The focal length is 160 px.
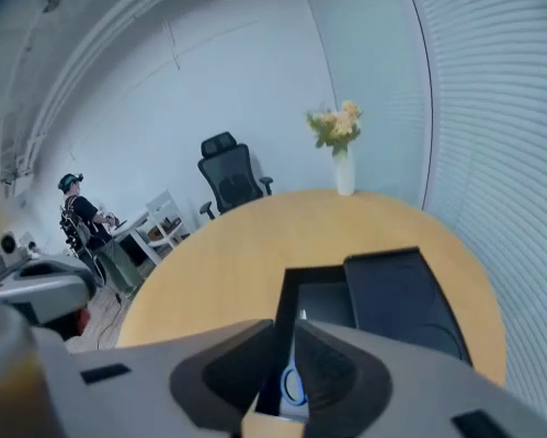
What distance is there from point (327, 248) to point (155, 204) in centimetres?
172.7

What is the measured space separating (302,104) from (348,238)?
159.2 centimetres

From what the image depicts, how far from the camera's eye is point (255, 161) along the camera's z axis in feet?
6.04

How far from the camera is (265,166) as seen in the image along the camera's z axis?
6.130ft

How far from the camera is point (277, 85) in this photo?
1407 mm

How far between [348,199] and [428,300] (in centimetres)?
45.8

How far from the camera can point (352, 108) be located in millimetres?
440

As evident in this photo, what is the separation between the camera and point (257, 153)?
5.894ft

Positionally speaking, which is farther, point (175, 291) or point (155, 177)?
point (155, 177)

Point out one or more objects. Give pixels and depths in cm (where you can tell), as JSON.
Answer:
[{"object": "container", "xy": [323, 299], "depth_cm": 28.5}, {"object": "scissor handle", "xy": [295, 387]}, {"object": "person", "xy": [76, 216]}]

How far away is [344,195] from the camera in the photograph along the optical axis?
1.989ft

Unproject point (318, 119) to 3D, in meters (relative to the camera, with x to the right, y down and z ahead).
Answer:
(0.133, -0.305, 0.462)

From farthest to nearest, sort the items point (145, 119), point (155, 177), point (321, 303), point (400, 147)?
point (155, 177) > point (145, 119) > point (400, 147) > point (321, 303)

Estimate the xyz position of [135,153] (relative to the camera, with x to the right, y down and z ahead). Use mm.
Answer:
(-1831, -909, 1809)

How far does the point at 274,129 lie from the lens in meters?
1.65

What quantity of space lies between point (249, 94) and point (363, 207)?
164.6 centimetres

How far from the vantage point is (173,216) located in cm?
193.9

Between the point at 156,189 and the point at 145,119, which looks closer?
the point at 145,119
